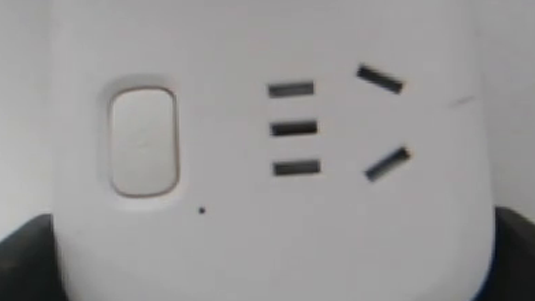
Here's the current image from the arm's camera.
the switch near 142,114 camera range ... 10.7 centimetres
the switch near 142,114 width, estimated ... 1.1 centimetres
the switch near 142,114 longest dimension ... 1.7 centimetres
